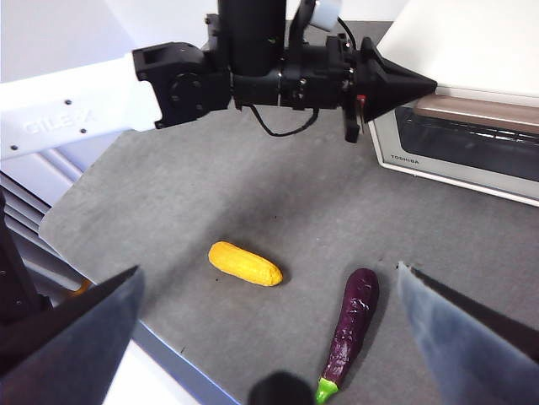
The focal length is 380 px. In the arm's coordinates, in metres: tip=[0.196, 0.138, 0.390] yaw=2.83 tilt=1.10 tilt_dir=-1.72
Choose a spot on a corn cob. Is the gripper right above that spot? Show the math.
Corn cob: pixel (244, 264)
Spot straight below the gripper: below the picture
Error right in the picture ≈ -0.153 m
Error up in the picture ≈ 0.224 m
Picture right, in the arm's axes = (cos(yaw), sin(yaw)) = (cos(2.83), sin(2.83)) = (-0.952, 0.307)
Picture up, in the arm's axes = (-sin(yaw), cos(yaw)) = (-0.307, -0.952)
Move = error right * picture right + error up * picture up = -0.153 * (-0.952, 0.307) + 0.224 * (-0.307, -0.952) = (0.077, -0.260) m
Goal = tip + move = (0.196, 0.138) + (0.077, -0.260) = (0.273, -0.122) m
Length of the move = sqrt(0.077^2 + (-0.260)^2) = 0.271 m
Lined up (within 0.02 m)? 0.271 >= 0.02, so no
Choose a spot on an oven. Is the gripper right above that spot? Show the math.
Oven: pixel (472, 143)
Spot straight below the gripper: below the picture
Error right in the picture ≈ 0.167 m
Error up in the picture ≈ 0.277 m
Picture right, in the arm's axes = (cos(yaw), sin(yaw)) = (cos(2.83), sin(2.83)) = (-0.952, 0.307)
Picture up, in the arm's axes = (-sin(yaw), cos(yaw)) = (-0.307, -0.952)
Move = error right * picture right + error up * picture up = 0.167 * (-0.952, 0.307) + 0.277 * (-0.307, -0.952) = (-0.244, -0.212) m
Goal = tip + move = (0.196, 0.138) + (-0.244, -0.212) = (-0.048, -0.074) m
Length of the move = sqrt((-0.244)^2 + (-0.212)^2) = 0.323 m
Lined up (within 0.02 m)? 0.323 >= 0.02, so no
